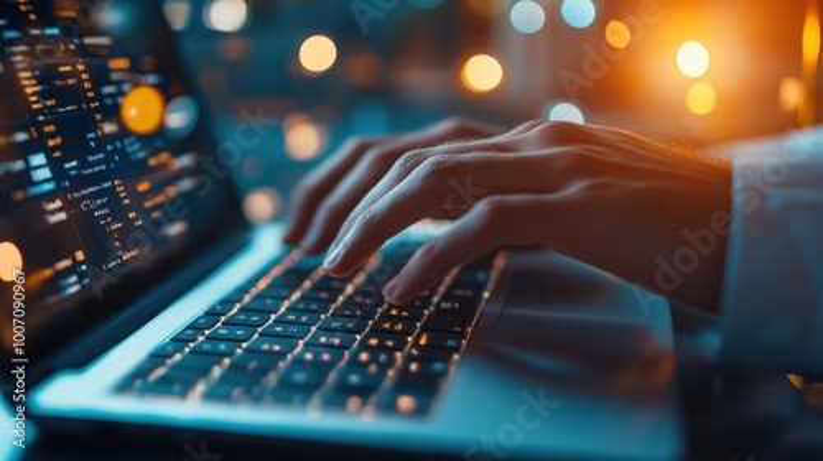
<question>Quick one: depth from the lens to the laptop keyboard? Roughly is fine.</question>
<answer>That's 17in.</answer>
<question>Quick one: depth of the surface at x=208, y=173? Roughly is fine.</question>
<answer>That's 23in.</answer>
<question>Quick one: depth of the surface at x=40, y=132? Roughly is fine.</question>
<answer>That's 17in.</answer>
